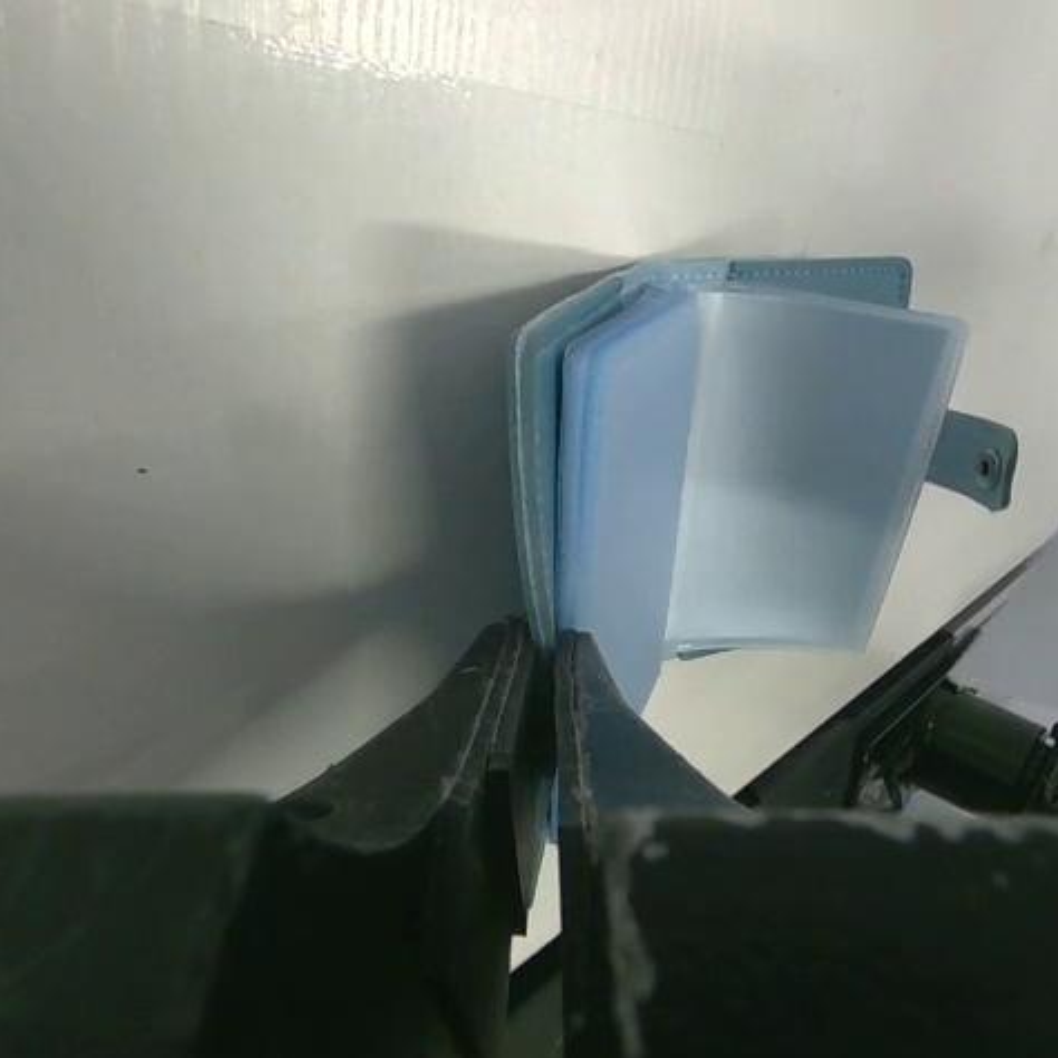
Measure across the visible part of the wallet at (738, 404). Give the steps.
True span ≈ 9.0 cm
Opposite edges: (699, 261), (804, 646)
Apparent span = sqrt((804 - 699)^2 + (646 - 261)^2) = 399 px
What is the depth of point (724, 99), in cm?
18.3
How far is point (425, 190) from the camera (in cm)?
13.6
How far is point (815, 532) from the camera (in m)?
0.19
